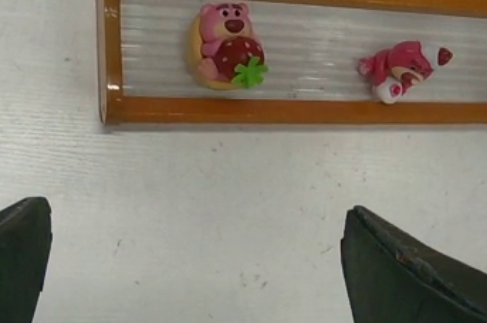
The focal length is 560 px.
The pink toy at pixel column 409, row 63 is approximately 0.03 m in width.
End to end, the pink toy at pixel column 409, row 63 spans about 0.05 m.
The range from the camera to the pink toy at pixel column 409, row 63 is 0.42 m.
